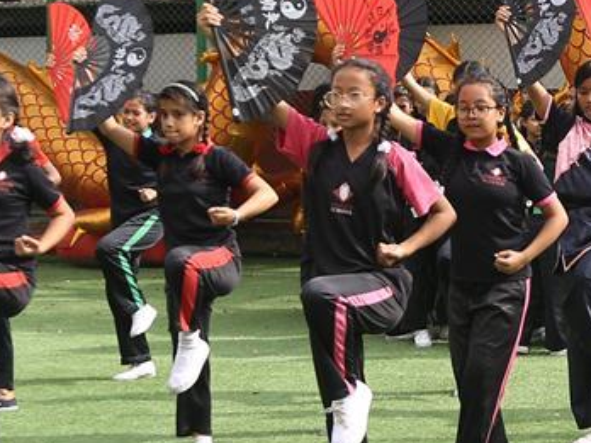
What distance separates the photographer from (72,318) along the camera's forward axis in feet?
42.6

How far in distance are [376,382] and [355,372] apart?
157 inches

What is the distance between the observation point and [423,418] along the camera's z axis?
848 cm

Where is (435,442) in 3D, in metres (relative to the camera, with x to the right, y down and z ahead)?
(0.67, 1.06, 7.87)

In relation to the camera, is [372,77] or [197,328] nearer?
[372,77]

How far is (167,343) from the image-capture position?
11416 mm

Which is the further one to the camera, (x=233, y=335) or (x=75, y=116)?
(x=233, y=335)

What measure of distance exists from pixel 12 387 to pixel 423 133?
353 cm

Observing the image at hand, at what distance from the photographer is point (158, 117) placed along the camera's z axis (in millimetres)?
7880

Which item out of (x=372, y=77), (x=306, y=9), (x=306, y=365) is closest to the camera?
(x=372, y=77)

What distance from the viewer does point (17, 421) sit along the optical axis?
8.76m

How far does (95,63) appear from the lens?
29.4 feet

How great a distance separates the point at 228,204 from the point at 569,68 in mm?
6379

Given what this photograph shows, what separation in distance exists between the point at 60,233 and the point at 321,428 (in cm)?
194

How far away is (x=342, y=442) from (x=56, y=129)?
1154 centimetres

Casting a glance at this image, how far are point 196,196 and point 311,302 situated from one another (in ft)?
6.75

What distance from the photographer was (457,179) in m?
6.66

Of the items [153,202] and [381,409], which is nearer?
[381,409]

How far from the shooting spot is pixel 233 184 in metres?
7.53

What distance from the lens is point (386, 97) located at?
19.9 ft

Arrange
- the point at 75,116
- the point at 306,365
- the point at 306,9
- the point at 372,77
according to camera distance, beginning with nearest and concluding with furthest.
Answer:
the point at 372,77 → the point at 306,9 → the point at 75,116 → the point at 306,365

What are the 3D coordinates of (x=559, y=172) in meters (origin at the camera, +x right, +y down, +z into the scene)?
(1.33, -0.25, 8.23)

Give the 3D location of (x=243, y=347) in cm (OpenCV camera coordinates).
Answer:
(-34, 85, 1121)
